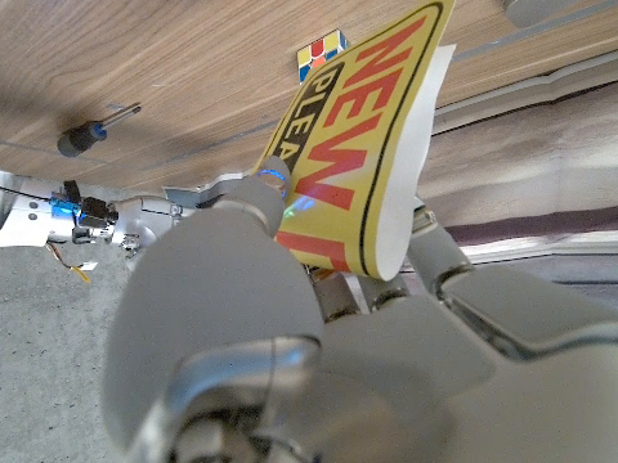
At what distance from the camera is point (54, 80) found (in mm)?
350

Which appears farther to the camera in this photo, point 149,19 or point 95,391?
point 95,391

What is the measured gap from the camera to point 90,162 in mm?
636

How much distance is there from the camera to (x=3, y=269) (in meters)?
0.629

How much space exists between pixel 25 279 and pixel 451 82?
993 millimetres

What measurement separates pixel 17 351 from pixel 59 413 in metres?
0.188

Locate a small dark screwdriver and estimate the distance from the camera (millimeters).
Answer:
(94,131), 456 millimeters

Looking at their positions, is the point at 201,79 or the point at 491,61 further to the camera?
the point at 491,61

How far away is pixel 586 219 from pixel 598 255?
0.190 ft

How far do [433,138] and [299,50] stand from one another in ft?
1.043

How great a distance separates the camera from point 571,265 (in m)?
0.474

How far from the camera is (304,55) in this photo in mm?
350

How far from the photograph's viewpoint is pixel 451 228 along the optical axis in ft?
1.650

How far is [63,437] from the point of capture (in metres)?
0.692

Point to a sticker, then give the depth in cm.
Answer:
(321, 52), 33.8 cm

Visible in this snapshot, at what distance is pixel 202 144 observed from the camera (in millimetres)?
614

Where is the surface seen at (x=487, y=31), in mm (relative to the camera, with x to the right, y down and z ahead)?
(214, -221, 365)

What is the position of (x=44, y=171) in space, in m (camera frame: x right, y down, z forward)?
(-0.635, -0.131, 0.662)

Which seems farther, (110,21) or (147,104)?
(147,104)
